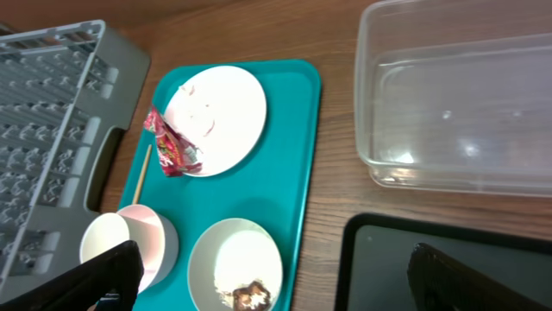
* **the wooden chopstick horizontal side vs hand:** left
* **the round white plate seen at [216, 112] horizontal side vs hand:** left
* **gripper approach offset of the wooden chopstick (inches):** 14.3
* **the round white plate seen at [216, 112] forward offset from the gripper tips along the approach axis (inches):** 14.6
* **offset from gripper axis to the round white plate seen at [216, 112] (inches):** left 3.8, down 2.2
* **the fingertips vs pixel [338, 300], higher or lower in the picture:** higher
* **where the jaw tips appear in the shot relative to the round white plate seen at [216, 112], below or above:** below
